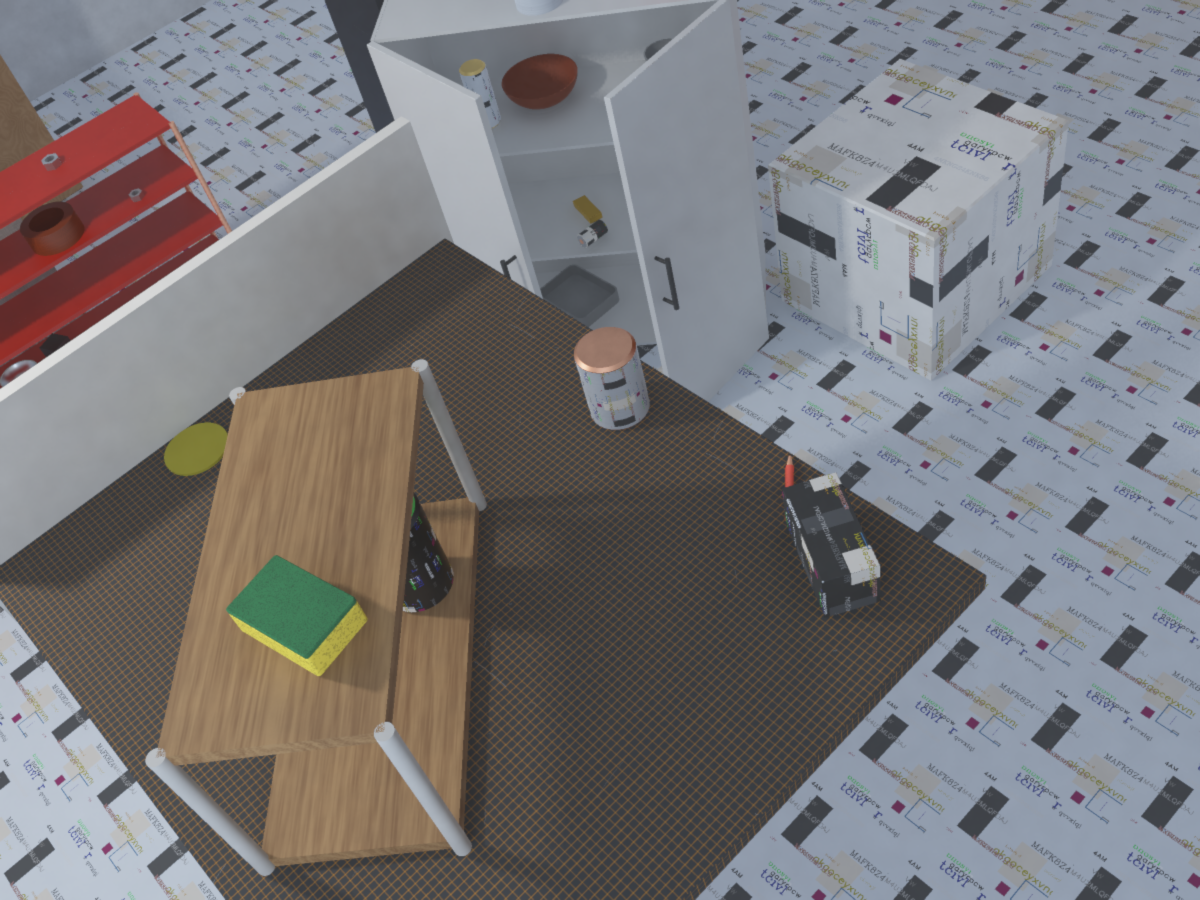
Query: Tell me how much more distant point (397,696) is than the sponge @ (297,614).
Result: 24 cm
Query: Which one's further back, the box @ (831,545) or the coaster @ (196,449)?
Result: the coaster
Query: What's the spatial distance between the can @ (612,378) and the box @ (831,545)?
Result: 33 cm
Query: The coaster @ (196,449) from the sponge @ (297,614), distance?
Result: 63 cm
Query: What's the z-distance of point (410,599) from the camera?
Result: 135 cm
Query: Tell me the distance from the camera to the can @ (612,378).
Result: 144 cm
